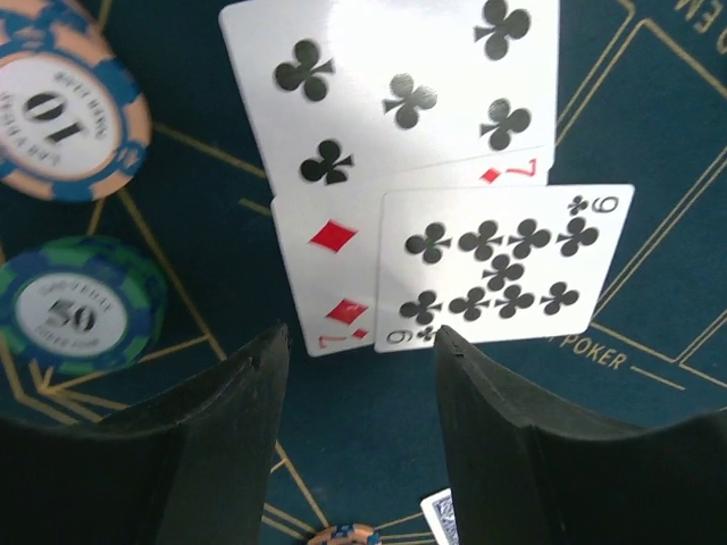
Report the depth value at the point at <164, 244>. I need it in centimeters. Answer: 13.4 cm
I want to know how far the point at <398, 379> is from the camera. I need it in centimeters. Answer: 17.9 cm
Which is farther from the spot the photo was taken from, the point at <36, 250> or the point at <315, 483>? Answer: The point at <315, 483>
